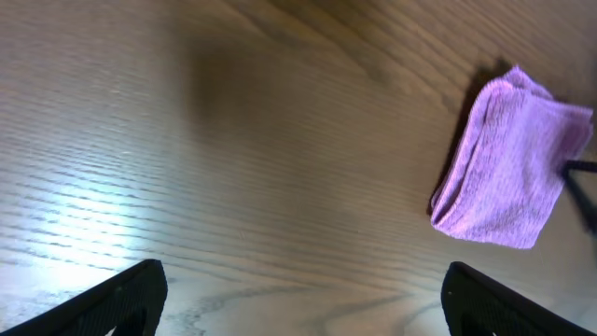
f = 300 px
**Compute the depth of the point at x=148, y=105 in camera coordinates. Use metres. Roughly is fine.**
approx. 0.19 m

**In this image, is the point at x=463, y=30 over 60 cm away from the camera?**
no

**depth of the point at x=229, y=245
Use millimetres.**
approx. 225 mm

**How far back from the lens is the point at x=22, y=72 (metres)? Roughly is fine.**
approx. 0.16 m

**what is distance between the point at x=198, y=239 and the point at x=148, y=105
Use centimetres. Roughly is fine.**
approx. 10 cm

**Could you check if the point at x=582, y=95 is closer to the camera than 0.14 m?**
no

